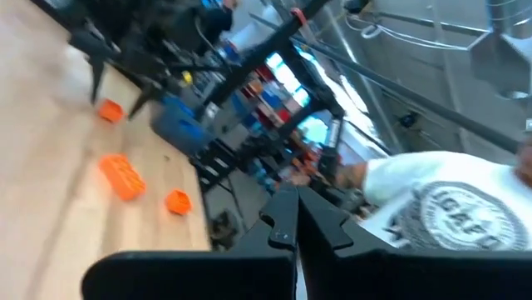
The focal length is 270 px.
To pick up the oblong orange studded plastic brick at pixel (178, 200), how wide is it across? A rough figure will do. ~4 cm.
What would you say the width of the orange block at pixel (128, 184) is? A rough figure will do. ~4 cm.
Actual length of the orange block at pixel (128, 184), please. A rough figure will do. ~7 cm.
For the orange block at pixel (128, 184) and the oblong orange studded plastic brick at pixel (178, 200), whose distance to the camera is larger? The oblong orange studded plastic brick.
